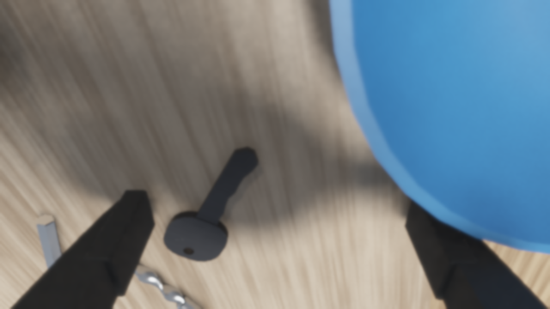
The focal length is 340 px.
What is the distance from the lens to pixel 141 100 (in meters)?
0.094

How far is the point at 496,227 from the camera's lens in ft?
0.255

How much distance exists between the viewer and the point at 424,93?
7.5 centimetres

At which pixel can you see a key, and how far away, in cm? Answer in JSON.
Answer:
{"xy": [205, 224], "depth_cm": 11.5}

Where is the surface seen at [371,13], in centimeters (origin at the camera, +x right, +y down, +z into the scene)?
(1.7, -2.4, 5.9)

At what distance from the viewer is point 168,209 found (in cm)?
11.6

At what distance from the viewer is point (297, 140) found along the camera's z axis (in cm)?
9.9

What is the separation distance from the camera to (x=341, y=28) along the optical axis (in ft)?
0.174

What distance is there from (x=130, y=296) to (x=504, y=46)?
0.520 feet

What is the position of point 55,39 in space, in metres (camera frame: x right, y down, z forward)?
(-0.055, -0.029, 0.085)

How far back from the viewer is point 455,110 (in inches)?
3.14

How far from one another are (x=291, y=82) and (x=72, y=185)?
0.262ft

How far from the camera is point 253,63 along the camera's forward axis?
87mm
